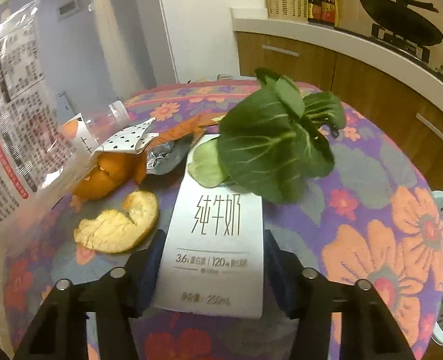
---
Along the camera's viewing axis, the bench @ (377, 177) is 157 millimetres out.
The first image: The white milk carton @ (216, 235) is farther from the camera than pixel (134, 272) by 32 millimetres.
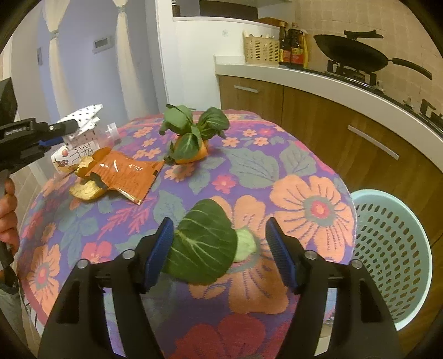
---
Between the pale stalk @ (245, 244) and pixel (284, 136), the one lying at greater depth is pixel (284, 136).
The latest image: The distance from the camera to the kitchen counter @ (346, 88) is 254 millimetres.
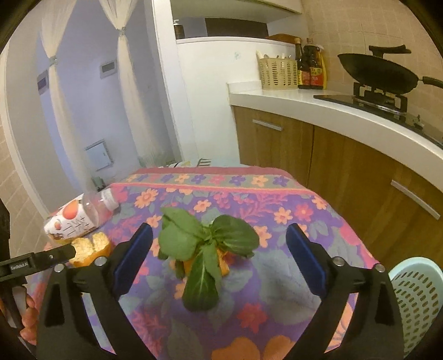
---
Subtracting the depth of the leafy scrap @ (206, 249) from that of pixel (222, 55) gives 413 millimetres.
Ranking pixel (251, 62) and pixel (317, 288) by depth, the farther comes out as pixel (251, 62).
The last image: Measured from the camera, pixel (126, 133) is 1725 millimetres away.
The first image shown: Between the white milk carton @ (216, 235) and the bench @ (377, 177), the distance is 173 millimetres.
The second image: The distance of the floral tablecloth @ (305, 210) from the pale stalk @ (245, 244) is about 71 millimetres.
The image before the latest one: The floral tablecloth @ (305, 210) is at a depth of 157 millimetres.
